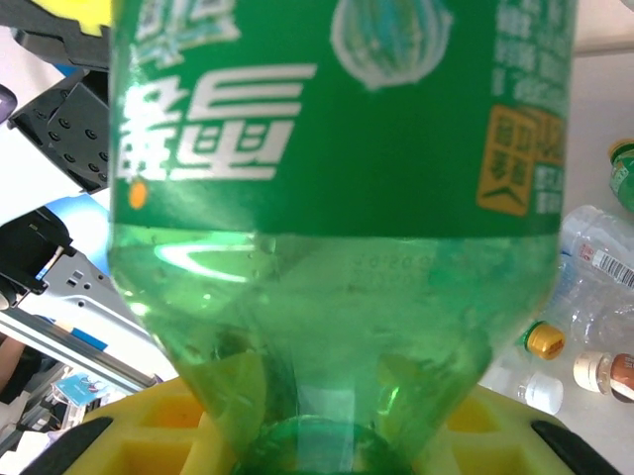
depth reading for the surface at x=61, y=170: 23 centimeters
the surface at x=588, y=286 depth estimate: 33 centimeters
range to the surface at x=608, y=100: 54 centimeters
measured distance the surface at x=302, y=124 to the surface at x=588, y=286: 38 centimeters
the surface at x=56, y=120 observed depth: 20 centimeters
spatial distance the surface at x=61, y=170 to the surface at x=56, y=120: 4 centimeters
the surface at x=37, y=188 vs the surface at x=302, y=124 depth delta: 20 centimeters
